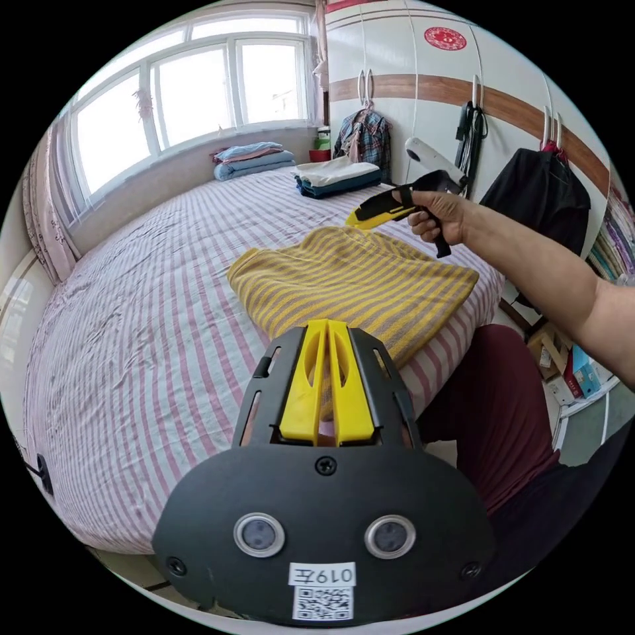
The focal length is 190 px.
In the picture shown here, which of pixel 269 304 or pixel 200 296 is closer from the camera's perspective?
pixel 269 304

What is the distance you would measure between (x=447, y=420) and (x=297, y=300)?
19.52 inches

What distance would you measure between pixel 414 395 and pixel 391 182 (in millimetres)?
1870

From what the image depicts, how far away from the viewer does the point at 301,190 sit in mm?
739

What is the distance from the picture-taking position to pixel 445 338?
0.937ft

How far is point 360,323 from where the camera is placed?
0.704 feet

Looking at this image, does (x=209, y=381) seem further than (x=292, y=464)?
Yes

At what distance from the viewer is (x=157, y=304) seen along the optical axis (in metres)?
0.37

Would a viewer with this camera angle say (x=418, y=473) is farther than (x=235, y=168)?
No

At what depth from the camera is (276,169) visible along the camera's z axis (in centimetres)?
123.5

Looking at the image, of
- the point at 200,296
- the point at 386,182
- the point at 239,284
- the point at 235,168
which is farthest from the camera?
the point at 386,182

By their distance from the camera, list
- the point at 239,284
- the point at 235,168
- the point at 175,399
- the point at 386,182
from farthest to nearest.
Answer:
the point at 386,182
the point at 235,168
the point at 239,284
the point at 175,399

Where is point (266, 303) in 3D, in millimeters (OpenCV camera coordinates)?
(-83, -26, 280)

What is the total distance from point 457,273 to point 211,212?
984 mm

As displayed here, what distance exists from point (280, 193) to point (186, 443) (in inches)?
39.50

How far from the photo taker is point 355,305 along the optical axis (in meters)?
0.24

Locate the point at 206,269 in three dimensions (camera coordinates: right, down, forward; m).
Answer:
(-0.304, -0.136, 0.434)

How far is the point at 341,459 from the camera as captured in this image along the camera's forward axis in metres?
0.05

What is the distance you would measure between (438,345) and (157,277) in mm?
754

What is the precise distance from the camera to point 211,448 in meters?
0.20

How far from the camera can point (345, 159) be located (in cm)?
80.1

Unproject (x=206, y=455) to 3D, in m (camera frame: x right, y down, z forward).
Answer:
(-0.159, 0.189, 0.189)

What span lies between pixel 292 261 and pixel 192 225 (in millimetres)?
649
